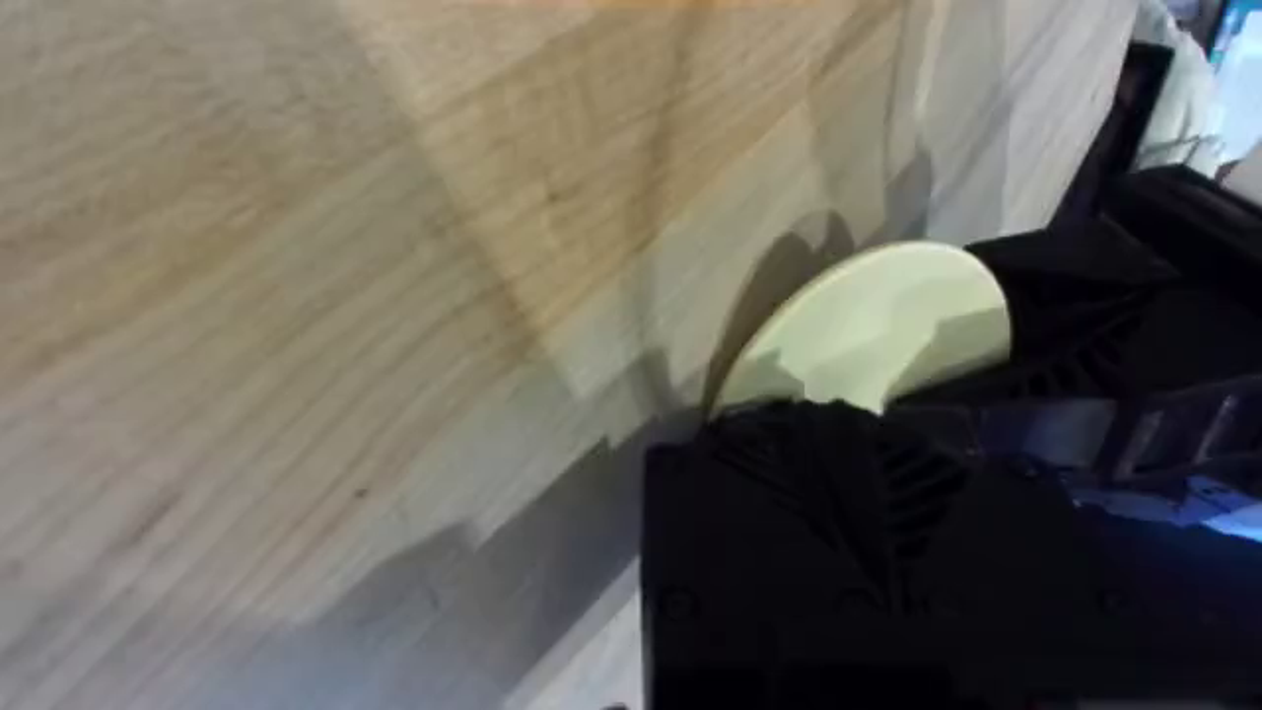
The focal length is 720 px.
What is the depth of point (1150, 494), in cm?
22.2
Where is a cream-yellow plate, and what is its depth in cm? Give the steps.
Pixel: (892, 326)
Endpoints: (717, 397), (994, 280)
Size in the image = √((994 - 717)² + (397 - 280)²) = 301 px
True size ≈ 8.3 cm
Depth = focal length × true size / size in the image = 720 × 8.3 / 301 = 19.9 cm
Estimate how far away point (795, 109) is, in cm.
18.4
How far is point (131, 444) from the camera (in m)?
0.08
